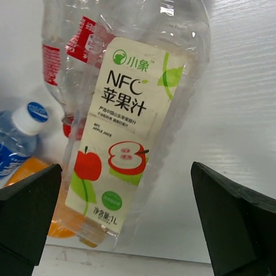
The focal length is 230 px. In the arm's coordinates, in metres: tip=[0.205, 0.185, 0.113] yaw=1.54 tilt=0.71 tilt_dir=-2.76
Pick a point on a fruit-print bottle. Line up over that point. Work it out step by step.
Fruit-print bottle: pixel (127, 126)
Spot straight below the gripper: (131, 163)
Offset right in the picture ≈ -0.002 m
Offset up in the picture ≈ 0.026 m
Picture right, in the arm's axes = (cos(yaw), sin(yaw)) = (cos(1.54), sin(1.54)) = (0.031, 1.000)
Picture up, in the arm's axes = (-sin(yaw), cos(yaw)) = (-1.000, 0.031)
Move = offset right × picture right + offset up × picture up = -0.002 × (0.031, 1.000) + 0.026 × (-1.000, 0.031) = (-0.026, -0.001) m
Goal = tip + move = (0.205, 0.185) + (-0.026, -0.001) = (0.179, 0.184) m
Length of the move = √((-0.026)² + (-0.001)²) = 0.026 m
Lined up already (within 0.02 m)? 0.026 ≥ 0.02, so no
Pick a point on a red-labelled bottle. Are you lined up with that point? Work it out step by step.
Red-labelled bottle: pixel (72, 52)
Spot straight below the gripper: (131, 163)
Offset right in the picture ≈ -0.052 m
Offset up in the picture ≈ 0.079 m
Picture right, in the arm's axes = (cos(yaw), sin(yaw)) = (cos(1.54), sin(1.54)) = (0.031, 1.000)
Picture up, in the arm's axes = (-sin(yaw), cos(yaw)) = (-1.000, 0.031)
Move = offset right × picture right + offset up × picture up = -0.052 × (0.031, 1.000) + 0.079 × (-1.000, 0.031) = (-0.081, -0.050) m
Goal = tip + move = (0.205, 0.185) + (-0.081, -0.050) = (0.124, 0.135) m
Length of the move = √((-0.081)² + (-0.050)²) = 0.095 m
Lined up (within 0.02 m)? 0.095 ≥ 0.02, so no
